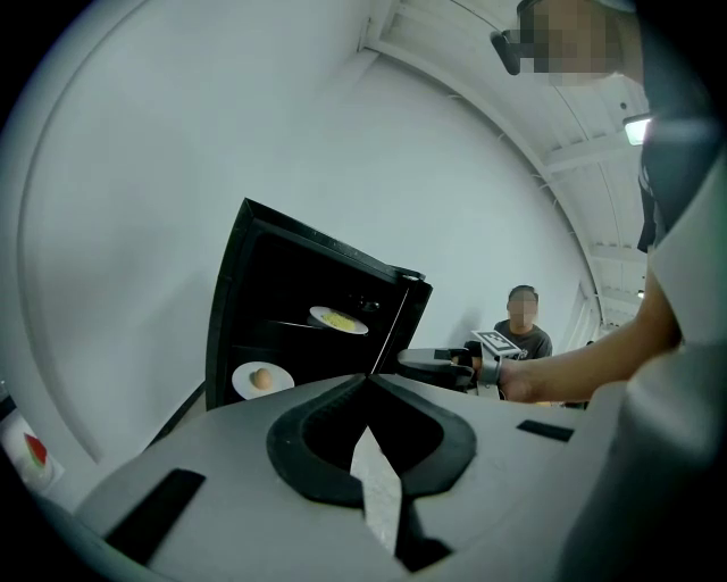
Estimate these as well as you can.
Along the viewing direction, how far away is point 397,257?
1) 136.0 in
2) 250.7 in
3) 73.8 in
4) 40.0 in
4) 40.0 in
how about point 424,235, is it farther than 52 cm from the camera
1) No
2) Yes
2) Yes
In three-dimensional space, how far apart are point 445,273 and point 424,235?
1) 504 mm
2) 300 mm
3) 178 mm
2) 300 mm
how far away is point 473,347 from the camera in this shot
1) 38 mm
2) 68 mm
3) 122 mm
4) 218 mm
4) 218 mm
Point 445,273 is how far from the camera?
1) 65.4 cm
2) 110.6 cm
2) 110.6 cm
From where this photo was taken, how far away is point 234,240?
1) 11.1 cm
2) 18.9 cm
2) 18.9 cm
